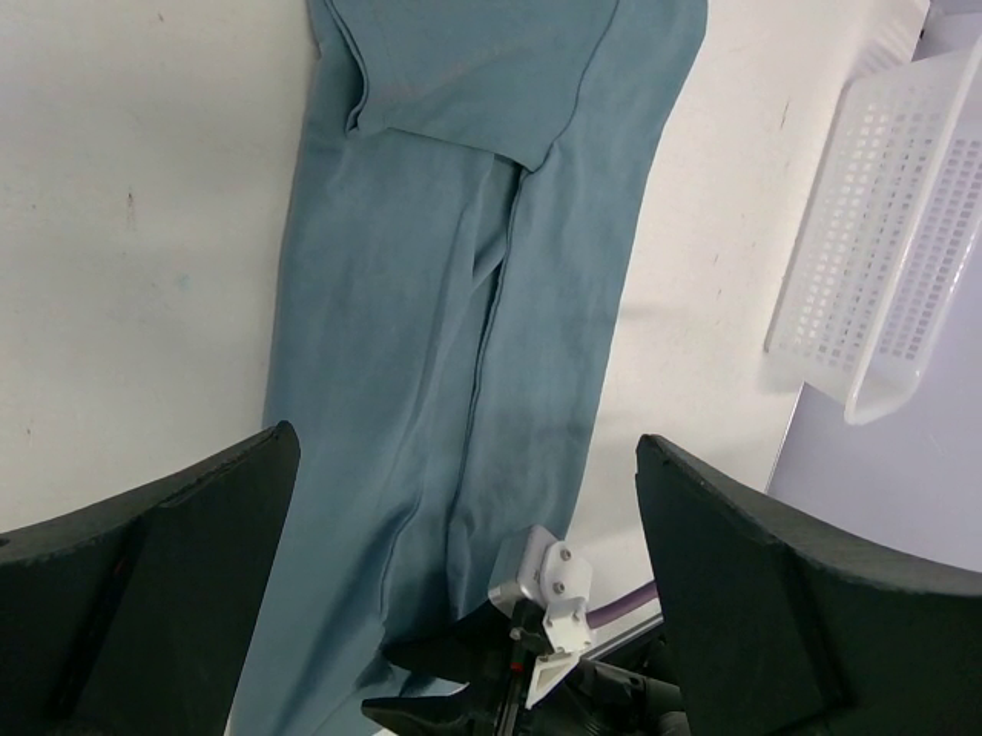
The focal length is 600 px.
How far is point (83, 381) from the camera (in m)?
0.24
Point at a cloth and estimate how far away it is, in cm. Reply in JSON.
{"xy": [482, 134], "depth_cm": 29.8}
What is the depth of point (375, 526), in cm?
35.3
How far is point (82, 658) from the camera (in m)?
0.07
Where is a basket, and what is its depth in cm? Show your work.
Location: (887, 230)
Endpoints: (836, 399), (944, 55)
Span in the image = sqrt((944 - 836)**2 + (399 - 55)**2) = 361 px
Real span ~ 29.8 cm
Distance from the camera = focal length * real span / span in the image = 600 * 29.8 / 361 = 49.5 cm
